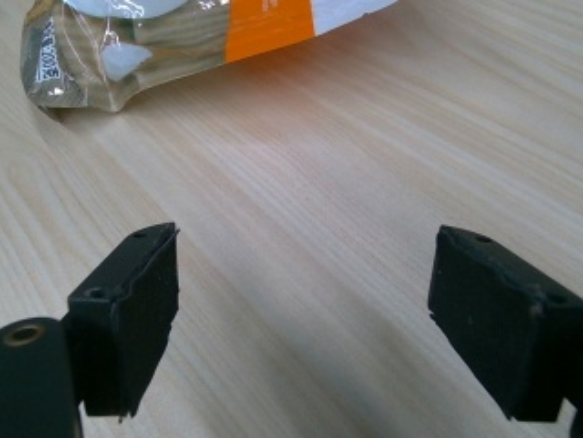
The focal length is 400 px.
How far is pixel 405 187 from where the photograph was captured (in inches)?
6.00

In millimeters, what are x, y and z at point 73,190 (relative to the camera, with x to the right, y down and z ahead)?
(-92, -12, 161)

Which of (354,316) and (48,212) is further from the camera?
(48,212)

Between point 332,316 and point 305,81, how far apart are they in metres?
0.108

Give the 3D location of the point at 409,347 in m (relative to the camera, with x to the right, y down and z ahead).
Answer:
(0.036, 0.040, 0.126)

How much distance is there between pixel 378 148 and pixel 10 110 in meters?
0.178

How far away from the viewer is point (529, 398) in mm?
70

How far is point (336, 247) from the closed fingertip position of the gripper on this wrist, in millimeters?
33

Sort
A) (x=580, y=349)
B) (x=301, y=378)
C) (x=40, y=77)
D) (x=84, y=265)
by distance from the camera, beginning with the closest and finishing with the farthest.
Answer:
(x=580, y=349), (x=301, y=378), (x=84, y=265), (x=40, y=77)

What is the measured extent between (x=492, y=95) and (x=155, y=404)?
175 millimetres

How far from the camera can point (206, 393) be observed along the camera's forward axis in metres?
0.122

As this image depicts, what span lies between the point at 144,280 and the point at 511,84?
6.70 inches

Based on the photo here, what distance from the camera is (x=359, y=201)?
151 millimetres

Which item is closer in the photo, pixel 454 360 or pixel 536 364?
pixel 536 364

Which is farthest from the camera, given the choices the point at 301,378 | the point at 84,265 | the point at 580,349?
the point at 84,265

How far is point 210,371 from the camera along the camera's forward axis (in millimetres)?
125

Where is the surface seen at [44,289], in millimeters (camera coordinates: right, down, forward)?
(-92, 26, 141)

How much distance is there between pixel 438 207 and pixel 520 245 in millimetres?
29

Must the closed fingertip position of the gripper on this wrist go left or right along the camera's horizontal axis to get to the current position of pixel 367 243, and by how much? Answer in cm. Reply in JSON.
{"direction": "right", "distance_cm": 2.5}

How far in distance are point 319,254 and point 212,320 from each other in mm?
44

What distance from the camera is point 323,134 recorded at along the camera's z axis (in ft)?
0.546

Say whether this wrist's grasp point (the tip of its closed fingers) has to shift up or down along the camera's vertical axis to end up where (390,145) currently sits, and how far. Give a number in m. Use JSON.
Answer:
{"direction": "up", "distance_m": 0.036}

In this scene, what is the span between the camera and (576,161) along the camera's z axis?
154 mm

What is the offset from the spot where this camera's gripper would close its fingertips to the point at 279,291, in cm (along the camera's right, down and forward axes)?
(-0.6, 1.8, 2.3)

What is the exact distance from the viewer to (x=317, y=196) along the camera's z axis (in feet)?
0.502

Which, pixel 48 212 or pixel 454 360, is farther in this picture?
pixel 48 212

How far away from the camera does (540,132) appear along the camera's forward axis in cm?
16.1
